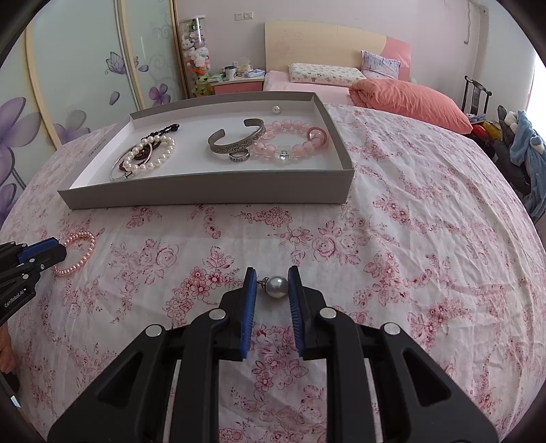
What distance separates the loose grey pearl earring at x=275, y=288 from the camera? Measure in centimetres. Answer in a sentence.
Relative to the camera, the loose grey pearl earring at x=275, y=288 sits at a depth of 11.7 cm.
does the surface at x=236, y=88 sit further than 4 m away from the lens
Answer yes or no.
No
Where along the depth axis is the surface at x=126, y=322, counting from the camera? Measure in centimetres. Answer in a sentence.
Relative to the camera, the surface at x=126, y=322 sits at a depth of 10.5 cm.
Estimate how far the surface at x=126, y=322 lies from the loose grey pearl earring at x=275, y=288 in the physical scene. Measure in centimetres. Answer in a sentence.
The loose grey pearl earring at x=275, y=288 and the surface at x=126, y=322 are 10.6 cm apart.
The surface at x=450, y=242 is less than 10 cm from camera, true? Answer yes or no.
No
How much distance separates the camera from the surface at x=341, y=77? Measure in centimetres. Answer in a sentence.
In this image, the depth of the surface at x=341, y=77 is roughly 131.8 cm.
